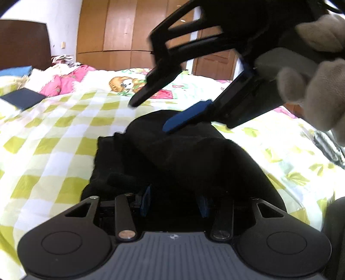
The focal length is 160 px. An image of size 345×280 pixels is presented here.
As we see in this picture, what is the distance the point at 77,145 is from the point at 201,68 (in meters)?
2.928

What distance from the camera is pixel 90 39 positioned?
1622 millimetres

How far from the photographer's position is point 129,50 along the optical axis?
6.105 feet

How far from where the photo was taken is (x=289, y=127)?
1.813 feet

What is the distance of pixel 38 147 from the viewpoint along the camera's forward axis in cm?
24.8

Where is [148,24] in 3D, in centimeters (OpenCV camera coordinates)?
(-35.1, -169.7, 169.7)

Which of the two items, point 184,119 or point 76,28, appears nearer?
point 184,119

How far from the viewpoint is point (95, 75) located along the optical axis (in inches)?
32.51

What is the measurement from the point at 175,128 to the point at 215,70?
10.145ft

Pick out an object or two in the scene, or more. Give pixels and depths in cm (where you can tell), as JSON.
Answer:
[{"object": "checked bedspread", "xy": [54, 134], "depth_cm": 29.4}, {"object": "fuzzy grey cloth glove", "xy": [319, 71]}, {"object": "black pants", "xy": [190, 155]}, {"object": "wardrobe", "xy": [120, 32], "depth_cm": 167.7}]

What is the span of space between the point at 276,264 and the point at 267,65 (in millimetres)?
114

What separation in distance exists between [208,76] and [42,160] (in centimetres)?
307.8

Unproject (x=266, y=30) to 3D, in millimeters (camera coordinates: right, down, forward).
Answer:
(63, -81, 74)

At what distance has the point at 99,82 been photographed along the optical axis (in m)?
0.764

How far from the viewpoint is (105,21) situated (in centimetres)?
152.4

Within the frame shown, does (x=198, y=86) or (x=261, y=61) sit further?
(x=198, y=86)

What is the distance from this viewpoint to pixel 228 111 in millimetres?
148

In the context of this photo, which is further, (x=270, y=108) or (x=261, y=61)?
(x=270, y=108)
